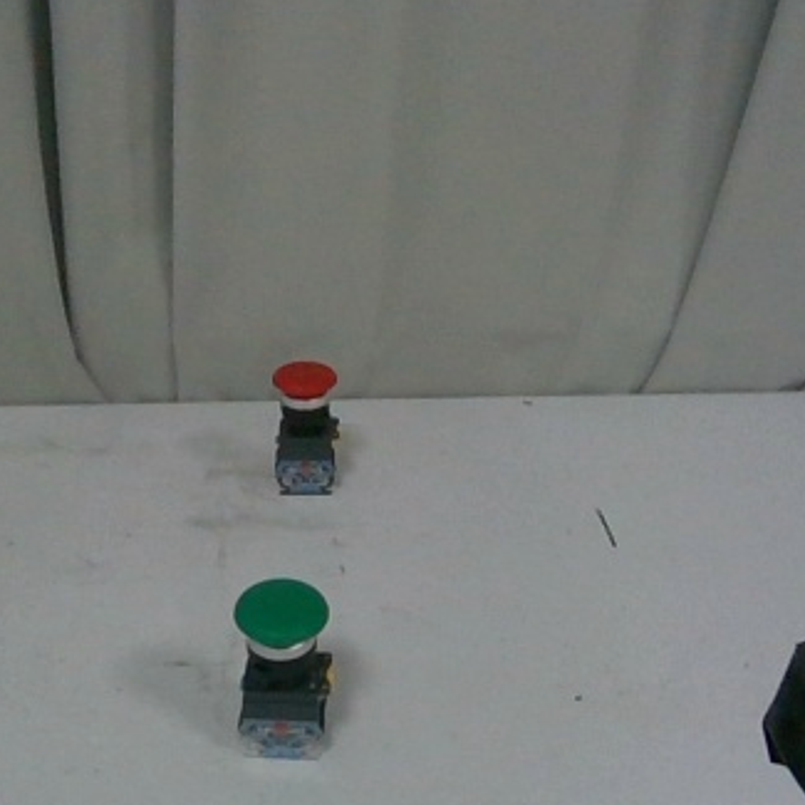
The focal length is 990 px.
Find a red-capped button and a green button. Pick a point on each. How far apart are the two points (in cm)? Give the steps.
Red-capped button: at (303, 382), depth ≈ 57.6 cm
Green button: at (281, 613), depth ≈ 41.1 cm
Gap in the image plane ≈ 10.9 cm
Depth gap = 57.6 − 41.1 = 16.5 cm
Total distance = √(gap in the image plane² + depth gap²) = √(10.9² + 16.5²) = 19.8 cm
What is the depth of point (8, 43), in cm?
55.7
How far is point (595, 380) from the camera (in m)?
0.700
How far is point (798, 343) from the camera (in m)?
0.682
